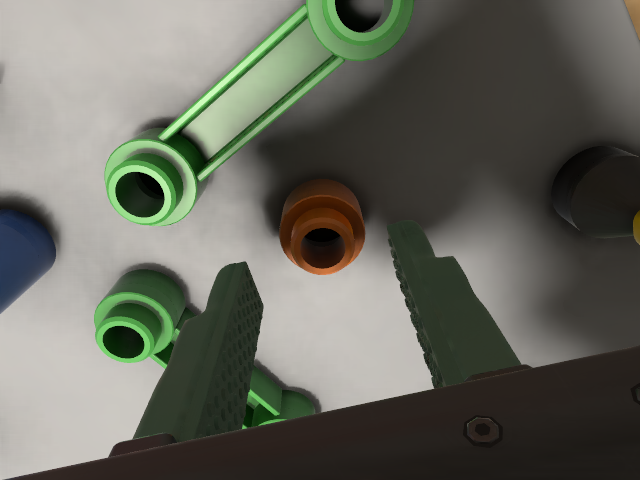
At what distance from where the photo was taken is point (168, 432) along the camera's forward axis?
0.086 meters

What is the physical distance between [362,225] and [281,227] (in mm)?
31

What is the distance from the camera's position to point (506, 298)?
0.209m

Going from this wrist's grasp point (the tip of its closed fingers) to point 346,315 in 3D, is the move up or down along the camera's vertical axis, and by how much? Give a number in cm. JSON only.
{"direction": "down", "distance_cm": 2.7}

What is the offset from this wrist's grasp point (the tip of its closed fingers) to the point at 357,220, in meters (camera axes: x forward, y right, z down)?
(0.017, 0.014, -0.017)

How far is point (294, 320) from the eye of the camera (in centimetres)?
21.4

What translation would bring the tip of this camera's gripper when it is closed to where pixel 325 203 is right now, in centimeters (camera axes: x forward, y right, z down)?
(1.4, 0.1, -2.3)

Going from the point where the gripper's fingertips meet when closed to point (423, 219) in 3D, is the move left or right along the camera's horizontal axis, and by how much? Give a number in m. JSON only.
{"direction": "right", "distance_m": 0.044}

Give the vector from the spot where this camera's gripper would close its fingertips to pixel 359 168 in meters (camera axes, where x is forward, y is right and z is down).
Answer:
(0.028, 0.015, -0.039)

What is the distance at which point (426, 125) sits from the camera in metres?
0.174

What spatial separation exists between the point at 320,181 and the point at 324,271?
3.8 centimetres

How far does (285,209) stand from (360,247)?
0.033 m

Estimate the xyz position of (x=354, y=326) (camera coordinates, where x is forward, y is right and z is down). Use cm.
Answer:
(21.6, 1.7, 4.3)

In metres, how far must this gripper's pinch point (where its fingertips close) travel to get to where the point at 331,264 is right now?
0.015

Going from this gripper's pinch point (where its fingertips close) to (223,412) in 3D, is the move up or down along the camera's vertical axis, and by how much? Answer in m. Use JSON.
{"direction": "down", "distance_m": 0.030}

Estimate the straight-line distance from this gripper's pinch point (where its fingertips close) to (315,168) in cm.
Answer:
4.8

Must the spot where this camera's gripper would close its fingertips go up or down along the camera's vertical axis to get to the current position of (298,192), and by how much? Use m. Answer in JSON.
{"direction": "up", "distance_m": 0.029}

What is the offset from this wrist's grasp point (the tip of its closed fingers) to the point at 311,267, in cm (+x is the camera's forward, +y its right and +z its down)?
(1.3, -0.4, 0.1)

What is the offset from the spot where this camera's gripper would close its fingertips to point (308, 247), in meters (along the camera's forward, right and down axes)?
(0.025, -0.006, -0.006)

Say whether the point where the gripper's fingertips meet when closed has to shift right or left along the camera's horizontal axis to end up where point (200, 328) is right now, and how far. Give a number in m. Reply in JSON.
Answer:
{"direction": "left", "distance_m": 0.033}
